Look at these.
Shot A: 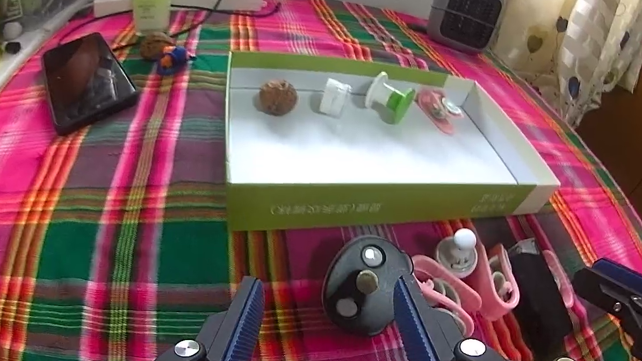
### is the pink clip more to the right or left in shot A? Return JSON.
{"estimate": "right"}

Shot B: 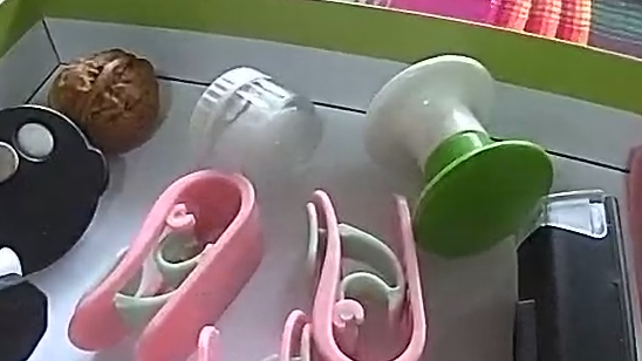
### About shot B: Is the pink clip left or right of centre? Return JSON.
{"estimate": "left"}

